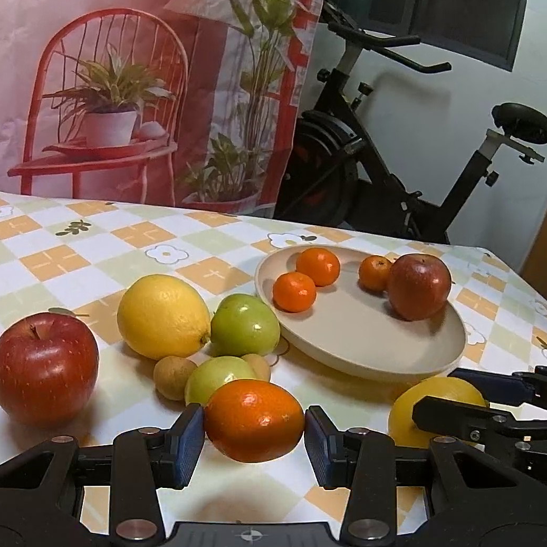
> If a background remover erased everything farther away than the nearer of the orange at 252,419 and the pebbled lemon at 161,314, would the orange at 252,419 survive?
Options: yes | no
yes
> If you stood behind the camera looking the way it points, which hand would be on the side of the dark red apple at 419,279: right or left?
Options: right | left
right
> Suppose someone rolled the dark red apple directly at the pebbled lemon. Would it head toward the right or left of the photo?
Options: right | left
left
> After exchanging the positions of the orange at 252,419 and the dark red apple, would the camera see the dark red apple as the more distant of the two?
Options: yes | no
no
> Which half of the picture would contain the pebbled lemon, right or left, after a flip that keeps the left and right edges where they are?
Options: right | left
left
